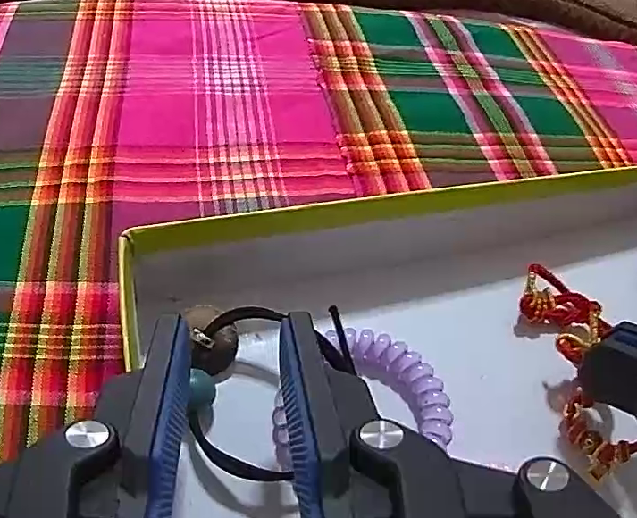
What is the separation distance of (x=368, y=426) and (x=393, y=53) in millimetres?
243

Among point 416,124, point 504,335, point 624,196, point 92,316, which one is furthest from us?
point 416,124

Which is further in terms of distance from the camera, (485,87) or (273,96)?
(485,87)

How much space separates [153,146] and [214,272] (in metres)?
0.08

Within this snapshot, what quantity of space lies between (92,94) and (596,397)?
0.753 feet

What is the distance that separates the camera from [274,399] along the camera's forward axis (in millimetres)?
155

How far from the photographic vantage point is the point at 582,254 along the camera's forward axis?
21.4 centimetres

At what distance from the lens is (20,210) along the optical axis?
0.17 meters

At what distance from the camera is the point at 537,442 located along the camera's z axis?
0.16m

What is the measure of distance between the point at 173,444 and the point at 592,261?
0.19 meters

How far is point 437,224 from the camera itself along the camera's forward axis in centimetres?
18.2

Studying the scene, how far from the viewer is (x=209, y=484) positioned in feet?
0.45

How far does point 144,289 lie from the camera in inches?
5.97

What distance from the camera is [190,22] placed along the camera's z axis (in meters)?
0.26

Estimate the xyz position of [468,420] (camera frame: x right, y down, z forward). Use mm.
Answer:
(47, 51, 162)

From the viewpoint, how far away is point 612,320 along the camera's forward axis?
0.645 ft

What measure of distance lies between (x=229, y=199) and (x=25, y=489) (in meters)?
0.15

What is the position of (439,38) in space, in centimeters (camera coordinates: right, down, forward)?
(7.5, -12.8, 30.3)

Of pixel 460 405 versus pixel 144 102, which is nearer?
pixel 460 405

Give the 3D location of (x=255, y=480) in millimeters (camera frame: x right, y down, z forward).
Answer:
(-15, 58, 135)

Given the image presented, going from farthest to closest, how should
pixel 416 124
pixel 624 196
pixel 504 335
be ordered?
1. pixel 416 124
2. pixel 624 196
3. pixel 504 335

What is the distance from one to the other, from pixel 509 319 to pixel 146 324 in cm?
12.2

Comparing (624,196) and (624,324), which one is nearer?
(624,324)
